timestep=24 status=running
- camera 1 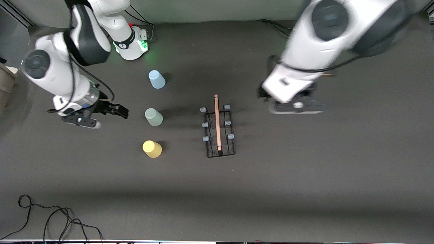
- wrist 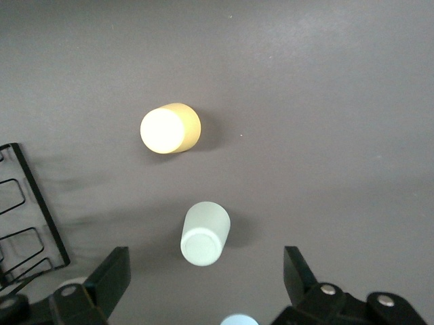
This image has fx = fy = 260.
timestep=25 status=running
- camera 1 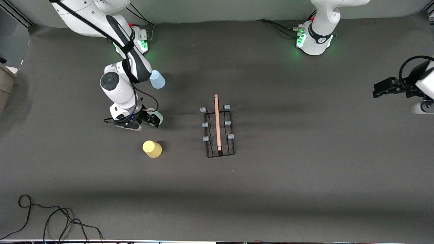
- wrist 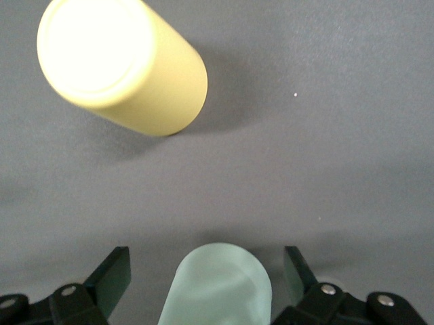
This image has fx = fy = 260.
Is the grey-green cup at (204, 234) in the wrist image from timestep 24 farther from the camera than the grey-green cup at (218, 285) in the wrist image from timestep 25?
Yes.
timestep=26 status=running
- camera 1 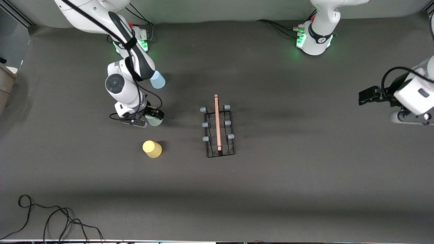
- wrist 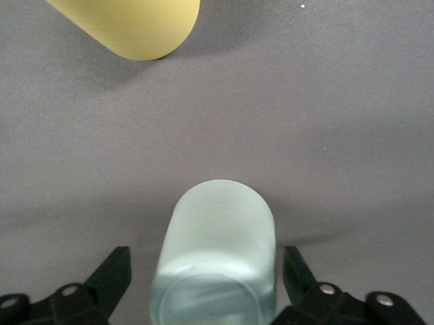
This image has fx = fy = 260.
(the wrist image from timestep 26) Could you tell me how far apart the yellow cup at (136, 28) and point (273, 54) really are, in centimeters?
8.6 centimeters.
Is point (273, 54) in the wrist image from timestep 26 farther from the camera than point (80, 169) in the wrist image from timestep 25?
No.
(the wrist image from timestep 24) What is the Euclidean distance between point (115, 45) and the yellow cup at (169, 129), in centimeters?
17.6 centimeters.
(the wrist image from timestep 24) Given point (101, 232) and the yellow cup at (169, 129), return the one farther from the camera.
Point (101, 232).
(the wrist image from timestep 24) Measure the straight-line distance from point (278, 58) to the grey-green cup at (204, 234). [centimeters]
27.3 centimeters.
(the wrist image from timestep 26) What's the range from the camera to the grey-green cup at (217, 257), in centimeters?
11.1 centimeters.
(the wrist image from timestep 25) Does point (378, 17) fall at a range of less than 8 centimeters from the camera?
No.
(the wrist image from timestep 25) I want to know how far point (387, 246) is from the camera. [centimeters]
18.9 centimeters.
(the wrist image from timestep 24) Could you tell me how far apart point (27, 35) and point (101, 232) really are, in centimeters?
33.0 centimeters.
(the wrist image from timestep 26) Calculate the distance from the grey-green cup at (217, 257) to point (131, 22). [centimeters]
11.4 centimeters.
